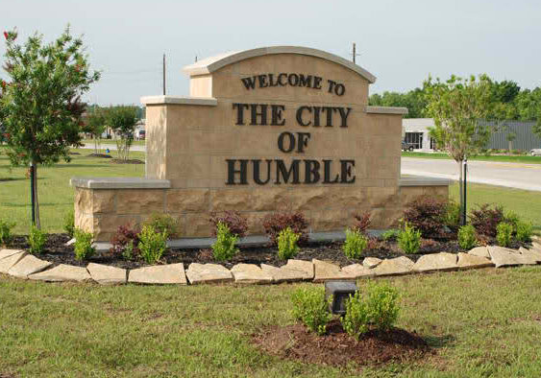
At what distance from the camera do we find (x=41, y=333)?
6.56 metres

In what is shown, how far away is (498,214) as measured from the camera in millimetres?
12143

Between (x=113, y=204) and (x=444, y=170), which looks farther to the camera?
(x=444, y=170)

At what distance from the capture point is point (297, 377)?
222 inches

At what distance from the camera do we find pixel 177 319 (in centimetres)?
714

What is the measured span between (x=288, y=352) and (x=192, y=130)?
18.8ft

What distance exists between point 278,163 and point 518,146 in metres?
62.9

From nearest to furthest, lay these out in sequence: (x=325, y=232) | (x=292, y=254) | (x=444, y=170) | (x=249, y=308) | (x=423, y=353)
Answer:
(x=423, y=353) < (x=249, y=308) < (x=292, y=254) < (x=325, y=232) < (x=444, y=170)

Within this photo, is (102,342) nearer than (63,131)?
Yes

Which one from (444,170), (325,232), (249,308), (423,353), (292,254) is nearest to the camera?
(423,353)

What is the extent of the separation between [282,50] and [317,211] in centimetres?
284

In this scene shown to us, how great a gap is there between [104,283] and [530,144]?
67290 mm

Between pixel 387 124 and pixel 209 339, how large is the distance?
289 inches

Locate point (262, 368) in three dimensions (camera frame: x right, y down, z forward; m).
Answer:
(-0.06, 1.50, 5.85)

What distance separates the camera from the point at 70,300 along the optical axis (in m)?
7.86

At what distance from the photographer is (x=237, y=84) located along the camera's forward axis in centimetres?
1151

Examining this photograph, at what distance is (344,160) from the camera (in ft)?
41.0

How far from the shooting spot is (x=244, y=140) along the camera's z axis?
11645 millimetres

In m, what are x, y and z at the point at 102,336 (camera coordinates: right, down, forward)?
(-1.57, 1.38, 6.54)

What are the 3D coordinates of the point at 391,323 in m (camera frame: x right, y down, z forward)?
(1.13, 1.26, 6.51)

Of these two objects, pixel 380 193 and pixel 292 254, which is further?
pixel 380 193

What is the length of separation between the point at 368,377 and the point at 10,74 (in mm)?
8108

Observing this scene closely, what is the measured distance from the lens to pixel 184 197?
11220 mm
